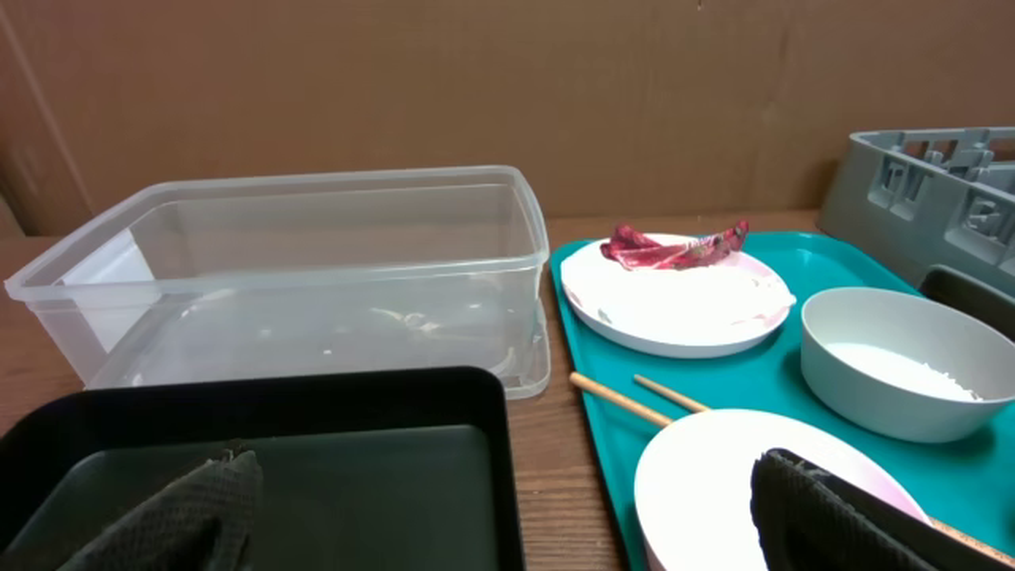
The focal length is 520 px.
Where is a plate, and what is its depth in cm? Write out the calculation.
Position in the image: (685, 314)
Endpoints: (566, 292), (787, 312)
Apparent size = sqrt((787 - 566)**2 + (312 - 292)**2) = 222 px
True size ~ 17.2 cm
Distance = focal length * true size / apparent size = 520 * 17.2 / 222 = 40.3 cm
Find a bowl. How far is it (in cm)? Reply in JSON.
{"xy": [907, 365], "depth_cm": 35.6}
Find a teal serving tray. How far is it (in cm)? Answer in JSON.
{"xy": [957, 475], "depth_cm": 28.5}
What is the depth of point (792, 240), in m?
0.53
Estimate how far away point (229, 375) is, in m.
0.33
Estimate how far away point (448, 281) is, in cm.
30.0
